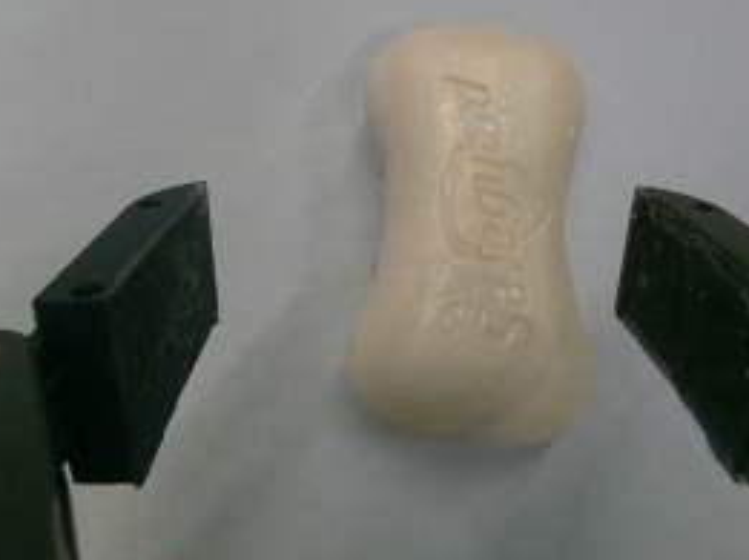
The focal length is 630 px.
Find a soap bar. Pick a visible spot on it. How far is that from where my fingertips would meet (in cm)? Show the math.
Where the fingertips would meet: pixel (406, 214), depth ≈ 10.8 cm
Soap bar: pixel (469, 346), depth ≈ 11.9 cm
Ahead = object depth - fingertip depth = 11.9 - 10.8 = 1.1 cm
Right of the fingertips ≈ 1.2 cm
Down from the fingertips ≈ 2.5 cm
Total distance = √(ahead² + right² + down²) = √(1.1² + 1.2² + 2.5²) = 3.0 cm
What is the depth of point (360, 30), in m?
0.168
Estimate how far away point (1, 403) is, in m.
0.064
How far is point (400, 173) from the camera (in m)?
0.132
